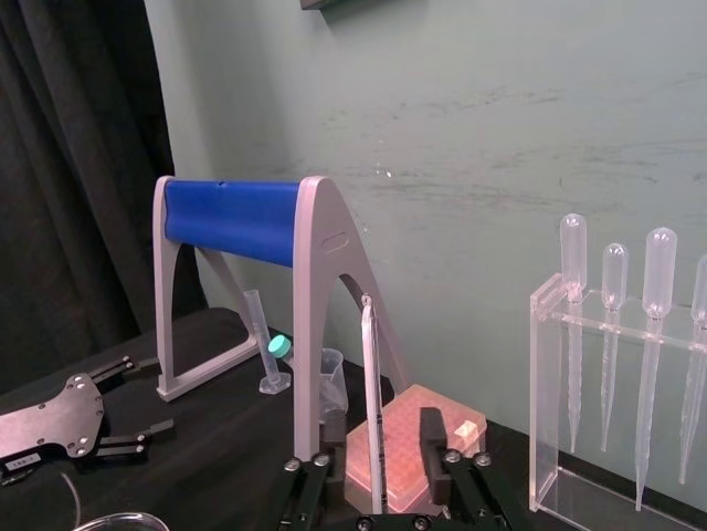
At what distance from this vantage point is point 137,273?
2.885 ft

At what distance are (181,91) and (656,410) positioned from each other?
1.293 meters

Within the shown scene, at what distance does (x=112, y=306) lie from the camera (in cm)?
97.4

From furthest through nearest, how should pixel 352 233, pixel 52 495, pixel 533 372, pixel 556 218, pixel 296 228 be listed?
pixel 556 218 → pixel 52 495 → pixel 352 233 → pixel 296 228 → pixel 533 372

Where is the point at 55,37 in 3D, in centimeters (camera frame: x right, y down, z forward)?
(-51.8, -40.4, 74.0)

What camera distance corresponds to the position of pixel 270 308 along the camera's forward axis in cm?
128.4

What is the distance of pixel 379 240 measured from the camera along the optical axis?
86.2 cm

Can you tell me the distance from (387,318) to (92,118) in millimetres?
708

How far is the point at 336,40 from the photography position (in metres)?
0.754

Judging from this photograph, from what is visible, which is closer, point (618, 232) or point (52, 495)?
point (52, 495)

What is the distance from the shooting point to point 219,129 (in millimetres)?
1138

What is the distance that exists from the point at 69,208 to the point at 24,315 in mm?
309

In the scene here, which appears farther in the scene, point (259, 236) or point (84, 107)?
point (84, 107)

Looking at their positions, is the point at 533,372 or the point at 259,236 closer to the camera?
the point at 533,372

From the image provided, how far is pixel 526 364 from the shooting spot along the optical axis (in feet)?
2.348

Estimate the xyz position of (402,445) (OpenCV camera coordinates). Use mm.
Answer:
(38, 145, 365)

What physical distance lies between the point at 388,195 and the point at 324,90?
0.772 feet

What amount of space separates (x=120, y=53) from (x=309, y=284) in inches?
38.68

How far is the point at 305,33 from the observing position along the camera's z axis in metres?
0.799

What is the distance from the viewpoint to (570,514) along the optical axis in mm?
336

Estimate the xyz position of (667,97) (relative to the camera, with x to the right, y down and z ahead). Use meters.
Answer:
(0.332, -0.187, 0.462)

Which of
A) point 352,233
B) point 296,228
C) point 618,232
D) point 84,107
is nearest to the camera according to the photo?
point 296,228

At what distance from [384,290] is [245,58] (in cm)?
59.4
